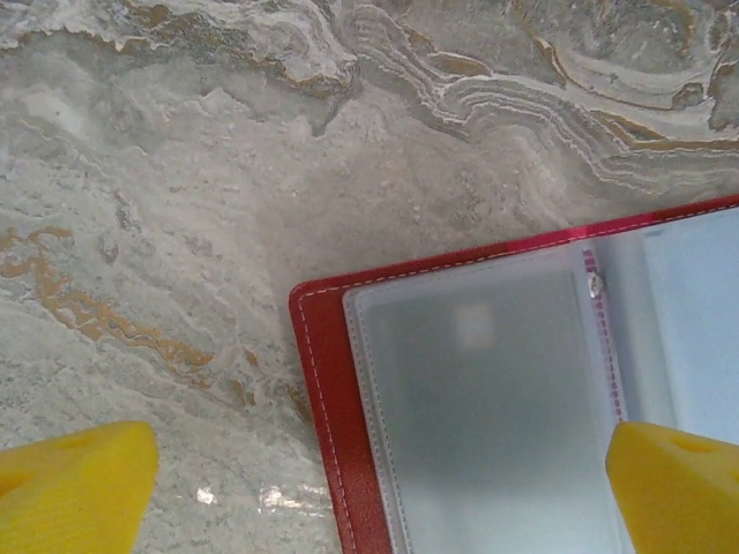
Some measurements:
- What's the range from the camera to pixel x=452, y=210? (Unit: millimeters)
- 123 mm
- How far back from the lens is pixel x=625, y=206? (Unit: millimeters)
- 125 mm
- Measure the straight-line distance from pixel x=219, y=180 to pixel x=28, y=285. (Unit: millimeters)
- 57 mm
- Estimate the camera's range to pixel x=54, y=65. (Unit: millimeters)
- 116 mm
- how far away is pixel x=28, y=285 from the camera in this shot
(Unit: millimeters)
- 118 mm
- Find the real distance, not the image one, between pixel x=625, y=206 and pixel x=361, y=194. (Unit: millimeters)
- 73 mm
